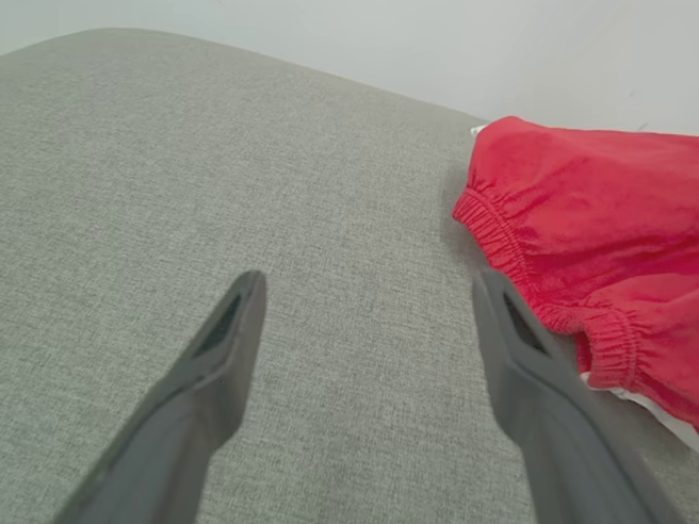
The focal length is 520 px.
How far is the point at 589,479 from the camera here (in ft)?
0.212

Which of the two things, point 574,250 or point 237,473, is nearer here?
point 237,473

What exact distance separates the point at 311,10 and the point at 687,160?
455 millimetres

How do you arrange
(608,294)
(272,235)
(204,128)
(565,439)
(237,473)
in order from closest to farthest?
(565,439)
(237,473)
(608,294)
(272,235)
(204,128)

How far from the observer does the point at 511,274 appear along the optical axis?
0.231 m

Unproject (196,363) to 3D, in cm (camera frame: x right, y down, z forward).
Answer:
(-2.4, 1.6, 8.2)

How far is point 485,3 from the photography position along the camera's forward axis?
0.550 m

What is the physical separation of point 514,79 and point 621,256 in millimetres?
418

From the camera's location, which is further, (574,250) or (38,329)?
(574,250)

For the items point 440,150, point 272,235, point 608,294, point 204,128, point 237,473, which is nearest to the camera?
point 237,473

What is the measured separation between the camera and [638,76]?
0.569m

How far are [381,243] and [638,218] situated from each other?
11.9cm

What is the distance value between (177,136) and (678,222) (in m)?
0.261

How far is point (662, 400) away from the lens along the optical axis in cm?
18.4

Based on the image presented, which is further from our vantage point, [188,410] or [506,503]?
[506,503]

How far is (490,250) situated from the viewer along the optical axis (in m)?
0.236

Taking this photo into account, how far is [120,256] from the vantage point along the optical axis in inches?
8.63

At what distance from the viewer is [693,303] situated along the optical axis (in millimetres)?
194

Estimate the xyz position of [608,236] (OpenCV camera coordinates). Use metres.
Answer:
(0.117, -0.011, 0.231)

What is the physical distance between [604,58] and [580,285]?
44.8 centimetres

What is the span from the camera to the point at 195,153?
28.3 cm

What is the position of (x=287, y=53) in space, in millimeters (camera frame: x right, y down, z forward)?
(-75, -249, 611)

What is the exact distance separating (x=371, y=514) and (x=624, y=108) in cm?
58.8
